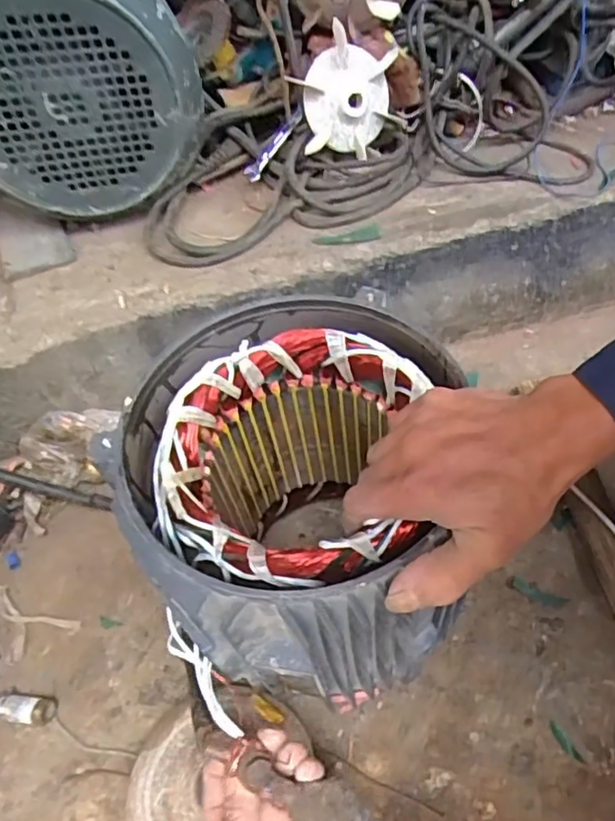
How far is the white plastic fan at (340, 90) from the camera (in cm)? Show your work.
Endpoints: (337, 18), (337, 153)
Physical span ~ 14.1 cm
Span in pixels = 153 - 18 = 135 px
Focal length ~ 590 px
Distance from the camera = focal length * physical span / span in pixels = 590 * 14.1 / 135 = 61.6 cm
